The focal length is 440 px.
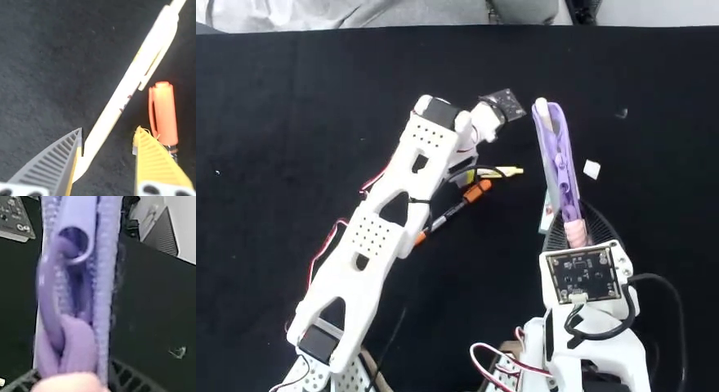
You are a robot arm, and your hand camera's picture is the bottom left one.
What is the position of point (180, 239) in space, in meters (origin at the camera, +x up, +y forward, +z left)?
(0.153, 1.233, -0.233)

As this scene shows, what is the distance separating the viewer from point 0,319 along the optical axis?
1.231 ft

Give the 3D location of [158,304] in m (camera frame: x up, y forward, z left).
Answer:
(-0.011, 0.473, -0.065)

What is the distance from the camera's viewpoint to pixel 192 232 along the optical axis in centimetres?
117.0

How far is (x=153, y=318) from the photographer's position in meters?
0.453

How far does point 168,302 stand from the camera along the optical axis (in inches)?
19.02

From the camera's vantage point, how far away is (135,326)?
43.2 centimetres

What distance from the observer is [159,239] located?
1386 mm

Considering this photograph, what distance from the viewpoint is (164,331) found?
44.2 centimetres

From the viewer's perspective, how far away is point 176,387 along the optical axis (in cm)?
39.4

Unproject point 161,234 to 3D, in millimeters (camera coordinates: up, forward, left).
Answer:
(185, 1374, -198)

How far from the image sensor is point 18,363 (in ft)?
1.148
